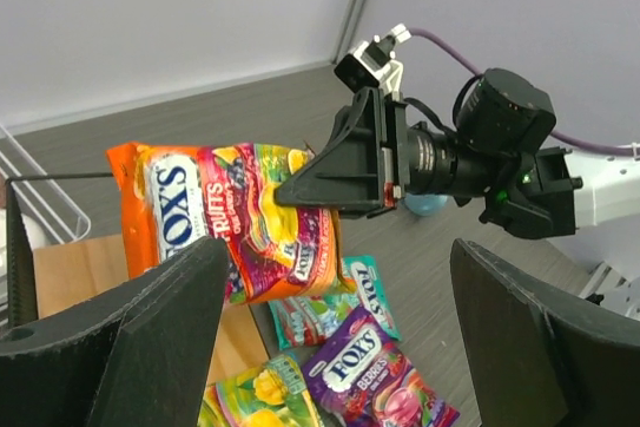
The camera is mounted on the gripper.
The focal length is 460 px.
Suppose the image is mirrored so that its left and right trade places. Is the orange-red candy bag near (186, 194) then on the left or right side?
right
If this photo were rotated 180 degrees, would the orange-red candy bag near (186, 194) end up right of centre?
yes
